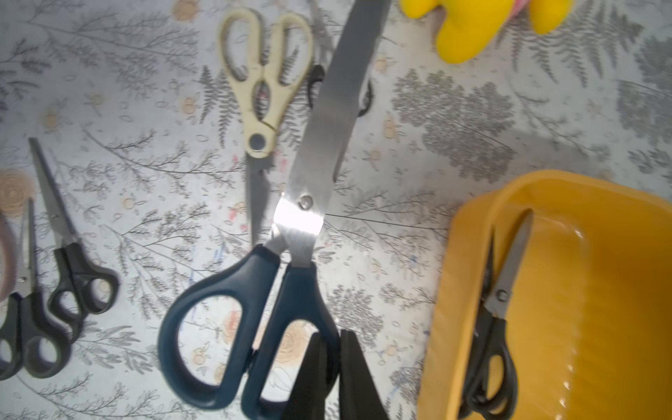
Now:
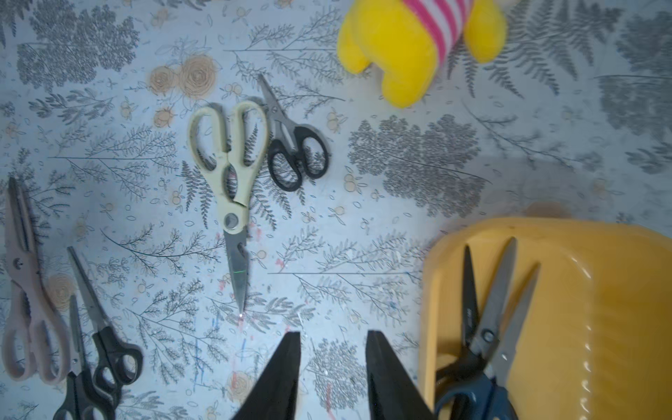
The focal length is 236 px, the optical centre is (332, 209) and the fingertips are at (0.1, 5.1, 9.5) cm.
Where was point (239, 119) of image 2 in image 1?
[282, 33]
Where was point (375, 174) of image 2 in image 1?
[415, 125]
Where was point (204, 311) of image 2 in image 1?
[206, 240]
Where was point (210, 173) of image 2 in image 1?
[239, 84]
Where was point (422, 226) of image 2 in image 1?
[452, 185]
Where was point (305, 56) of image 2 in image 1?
out of view
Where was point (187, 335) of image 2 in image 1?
[181, 264]
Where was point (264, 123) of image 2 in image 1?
[309, 45]
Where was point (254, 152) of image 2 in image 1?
[291, 74]
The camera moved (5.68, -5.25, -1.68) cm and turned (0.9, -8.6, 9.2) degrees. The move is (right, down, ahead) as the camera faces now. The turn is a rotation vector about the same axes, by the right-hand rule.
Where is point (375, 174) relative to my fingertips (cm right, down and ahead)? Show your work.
Same point in image 1: (415, 125)
Lens distortion: small
Without the rotation = (415, 125) rotated by (-0.9, 8.6, -9.2) degrees = (441, 108)
Shift in x = 441 − 375 = 66 px
Pixels from centre = 441 − 332 = 109 px
Depth = (focal length × move right − pixels from centre × move ahead) / shift = (236 × 5.68 − 109 × (-1.68)) / 66 = (1340.48 − (-183.12)) / 66 = 1523.6 / 66 = 23.1 cm
Right of the camera ≈ 4.2 cm
Down from the camera ≈ -3.2 cm
Offset = (right, down, depth) − fingertips = (4.2, -3.2, 23.1) − (0.1, 5.1, 9.5) = (4.1, -8.3, 13.6) cm
Between the fingers? no
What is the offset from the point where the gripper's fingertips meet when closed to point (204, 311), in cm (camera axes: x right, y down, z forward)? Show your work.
Same point in image 1: (206, 240)
Lens distortion: small, but non-square pixels can throw off triangulation
Estimated depth ≈ 23.9 cm
Right of the camera ≈ -13.0 cm
Down from the camera ≈ 9.6 cm
Offset = (right, down, depth) − fingertips = (-13.0, 9.6, 23.9) − (0.1, 5.1, 9.5) = (-13.1, 4.5, 14.4) cm
Between the fingers? no
